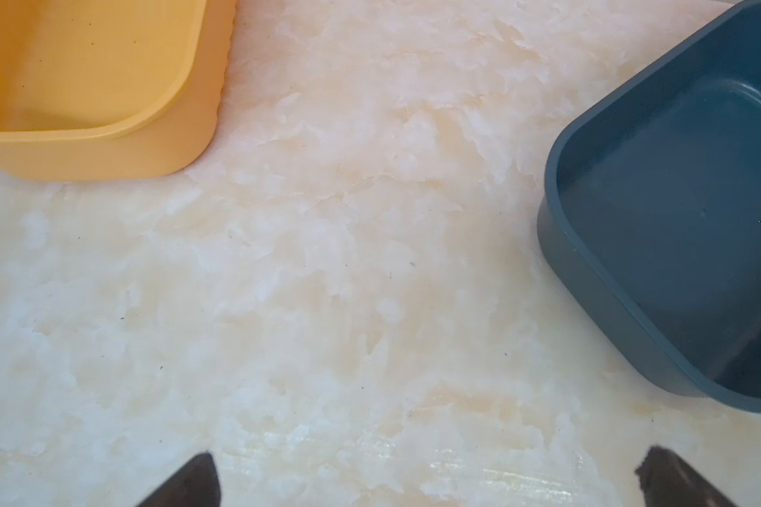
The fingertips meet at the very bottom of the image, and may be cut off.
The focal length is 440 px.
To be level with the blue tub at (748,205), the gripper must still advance 21.2 centimeters.
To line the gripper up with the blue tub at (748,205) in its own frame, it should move 22.3 centimeters to the right and 3.6 centimeters down.
